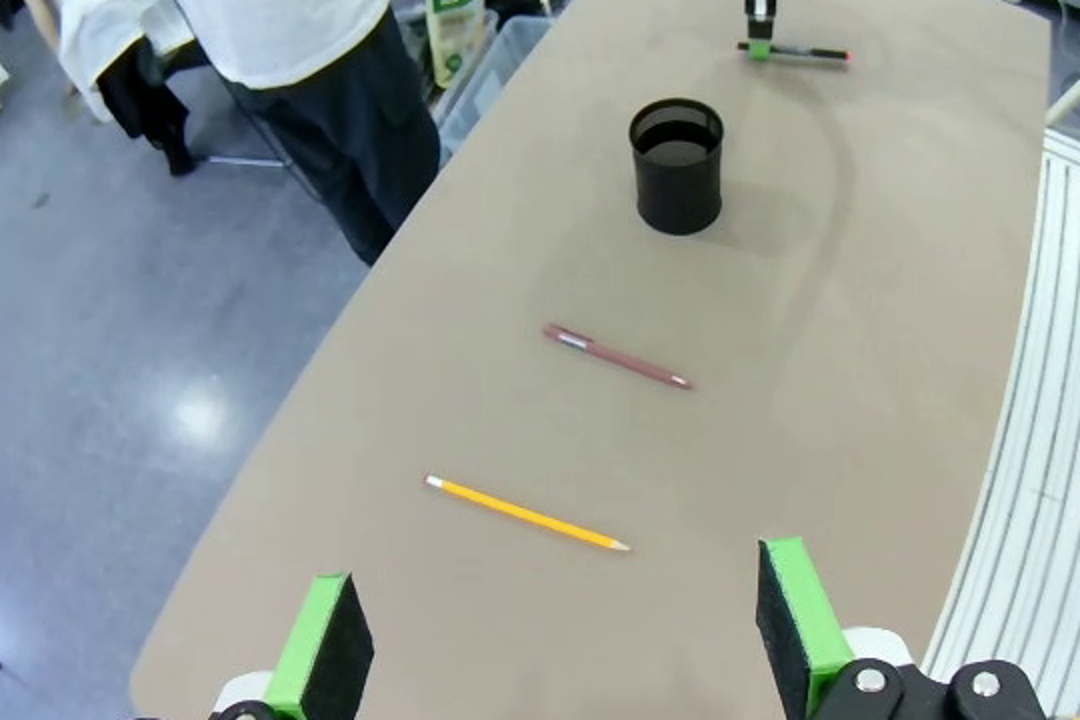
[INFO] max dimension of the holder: 127 millimeters
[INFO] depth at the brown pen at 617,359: 627 millimeters
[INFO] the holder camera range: 586 millimeters
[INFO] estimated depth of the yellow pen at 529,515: 581 millimeters
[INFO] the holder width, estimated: 76 millimeters
